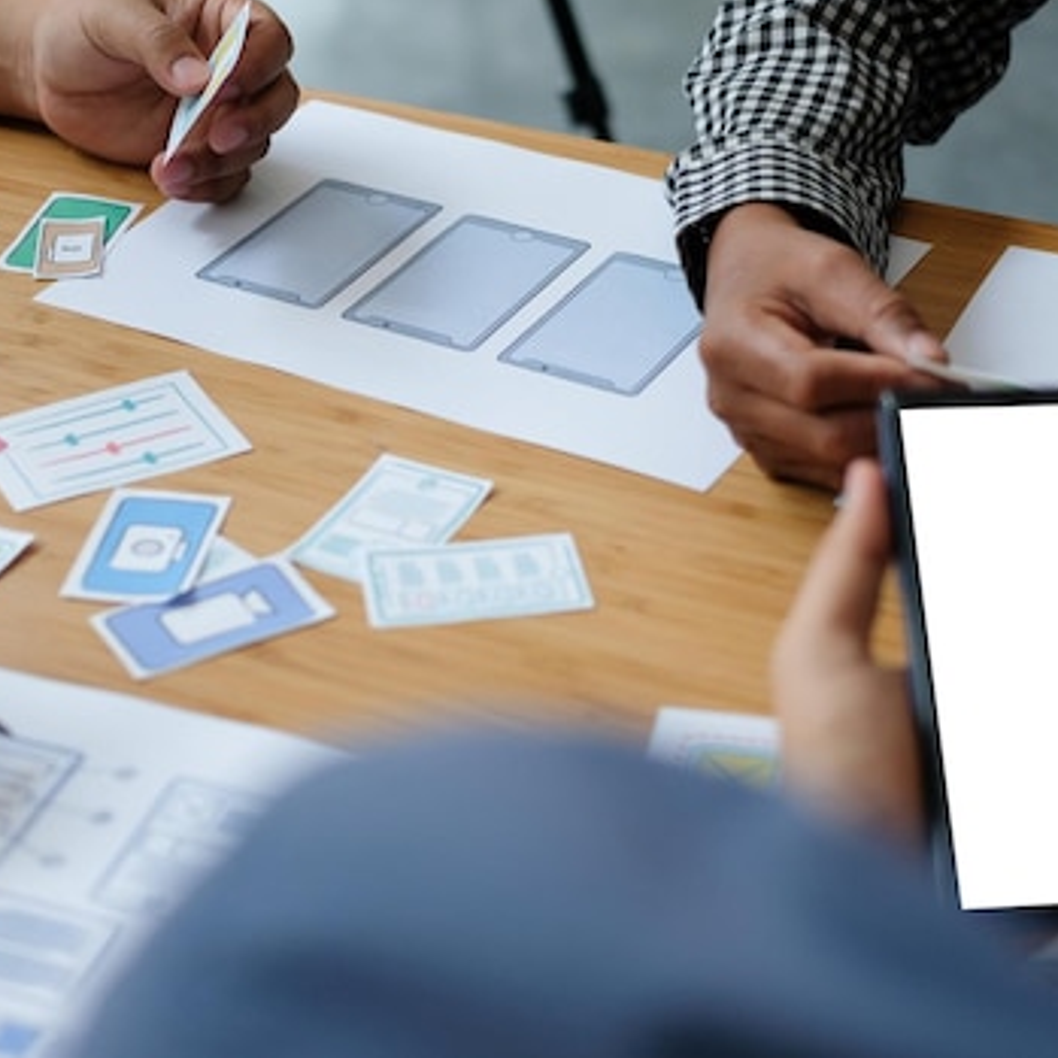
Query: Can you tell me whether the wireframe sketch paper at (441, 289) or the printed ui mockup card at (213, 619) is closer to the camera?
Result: The printed ui mockup card
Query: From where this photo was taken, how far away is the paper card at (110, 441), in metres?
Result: 1.35 m
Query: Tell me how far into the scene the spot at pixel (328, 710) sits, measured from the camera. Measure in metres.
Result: 1.22 m
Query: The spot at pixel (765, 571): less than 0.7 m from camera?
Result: No
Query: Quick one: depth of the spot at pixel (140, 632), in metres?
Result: 1.25 m
